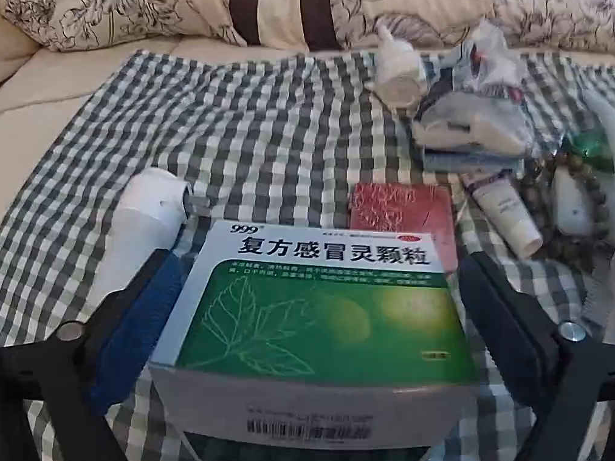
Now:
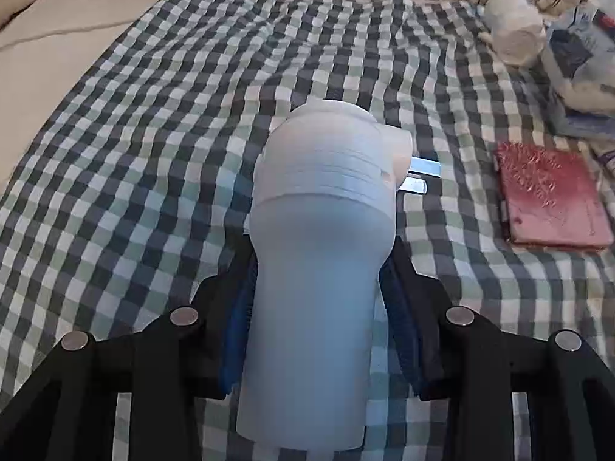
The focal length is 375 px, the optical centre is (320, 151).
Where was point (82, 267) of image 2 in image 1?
[45, 285]
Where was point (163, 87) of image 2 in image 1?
[107, 153]
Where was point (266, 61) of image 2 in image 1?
[180, 129]
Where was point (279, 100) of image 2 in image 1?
[180, 163]
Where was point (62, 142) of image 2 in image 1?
[35, 198]
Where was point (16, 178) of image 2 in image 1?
[4, 224]
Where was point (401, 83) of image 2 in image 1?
[281, 139]
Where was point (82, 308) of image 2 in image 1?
[44, 311]
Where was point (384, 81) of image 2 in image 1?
[264, 139]
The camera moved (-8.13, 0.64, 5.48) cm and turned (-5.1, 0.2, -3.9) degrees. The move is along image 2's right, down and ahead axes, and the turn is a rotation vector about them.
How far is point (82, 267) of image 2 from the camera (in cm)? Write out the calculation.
Match in image 1: (45, 285)
Lens distortion: too large to triangulate
Estimated depth ≈ 14.2 cm
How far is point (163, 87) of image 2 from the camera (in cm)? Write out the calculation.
Match in image 1: (107, 153)
Lens distortion: too large to triangulate
Estimated depth ≈ 23.3 cm
